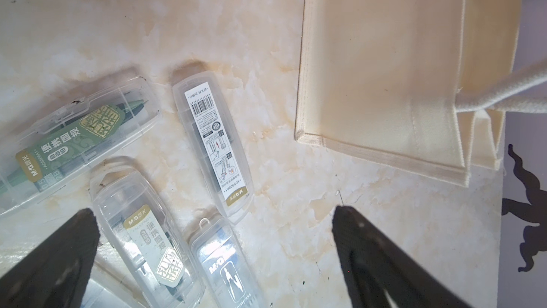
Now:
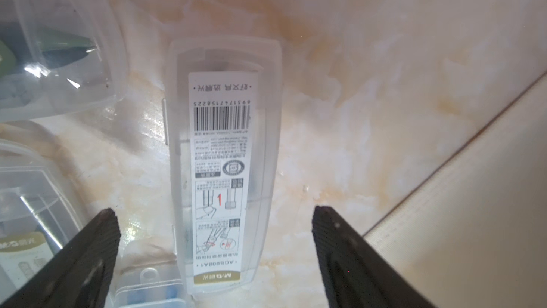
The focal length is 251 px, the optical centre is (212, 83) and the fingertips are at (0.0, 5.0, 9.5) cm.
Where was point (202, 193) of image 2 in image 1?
[209, 145]
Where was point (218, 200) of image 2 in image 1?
[217, 146]
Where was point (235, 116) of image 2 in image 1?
[207, 102]
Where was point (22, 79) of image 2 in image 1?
[127, 123]
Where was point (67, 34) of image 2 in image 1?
[137, 100]
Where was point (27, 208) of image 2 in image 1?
[136, 192]
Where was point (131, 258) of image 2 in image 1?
[190, 226]
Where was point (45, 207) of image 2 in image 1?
[145, 189]
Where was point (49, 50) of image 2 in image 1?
[133, 108]
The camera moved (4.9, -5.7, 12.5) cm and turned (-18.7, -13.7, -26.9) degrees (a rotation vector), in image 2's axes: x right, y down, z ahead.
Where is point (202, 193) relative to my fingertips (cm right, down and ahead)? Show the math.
Same point in image 1: (209, 145)
Lens distortion: small
Without the rotation = (209, 145) rotated by (18.7, 13.7, 26.9) degrees = (259, 71)
Shift in y = 71 - 193 = -122 px
Pixels from centre = 71 - 83 = -12 px
Depth = (focal length * move down - pixels from centre * move ahead) / shift = (251 * (-5.7) - (-12) * 12.5) / (-122) = (-1430.7 - (-150)) / (-122) = -1280.7 / (-122) = 10.5 cm
Right of the camera ~ -0.4 cm
Down from the camera ~ 4.3 cm
From the fingertips = (right, down, depth) - fingertips = (-0.4, 4.3, 10.5) - (0.0, 5.0, 9.5) = (-0.4, -0.7, 1.0) cm
If I closed now, would that point be between the fingertips? maybe
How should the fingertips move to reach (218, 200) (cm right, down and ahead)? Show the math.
Same point in image 1: (217, 146)
Lens distortion: small
Without the rotation = (217, 146) rotated by (18.7, 13.7, 26.9) degrees = (265, 75)
Shift in y = 75 - 200 = -125 px
Pixels from centre = 75 - 83 = -8 px
Depth = (focal length * move down - pixels from centre * move ahead) / shift = (251 * (-5.7) - (-8) * 12.5) / (-125) = (-1430.7 - (-100)) / (-125) = -1330.7 / (-125) = 10.6 cm
Right of the camera ~ 0.3 cm
Down from the camera ~ 4.6 cm
From the fingertips = (right, down, depth) - fingertips = (0.3, 4.6, 10.6) - (0.0, 5.0, 9.5) = (0.3, -0.4, 1.1) cm
If I closed now, would that point be between the fingertips? maybe
